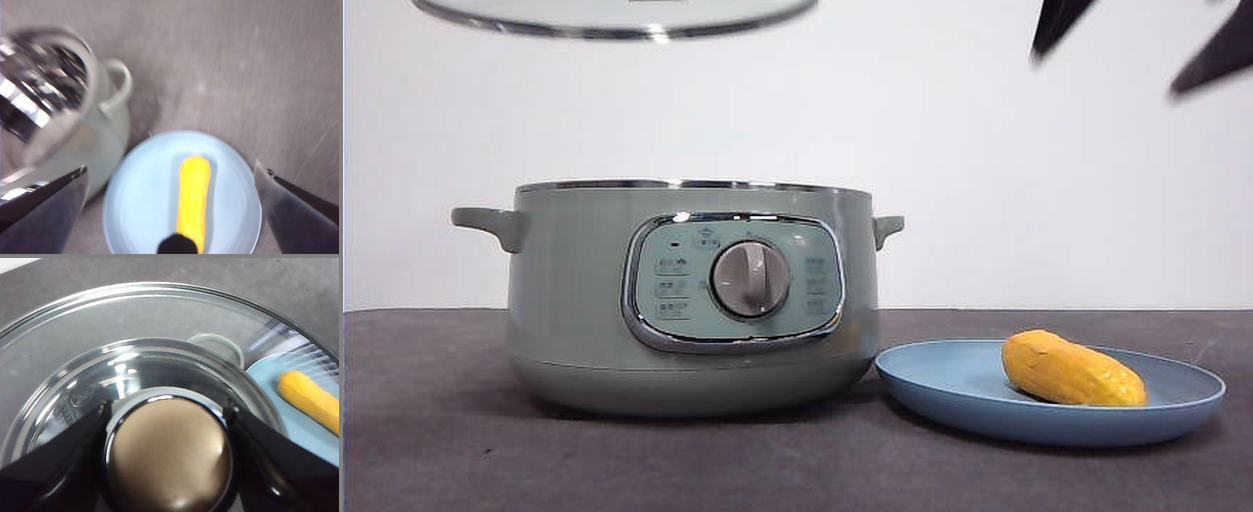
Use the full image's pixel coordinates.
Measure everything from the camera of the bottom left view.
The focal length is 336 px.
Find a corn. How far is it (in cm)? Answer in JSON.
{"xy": [325, 407], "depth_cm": 42.3}
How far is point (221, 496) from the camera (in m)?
0.095
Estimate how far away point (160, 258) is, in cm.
67.2
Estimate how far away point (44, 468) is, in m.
0.082
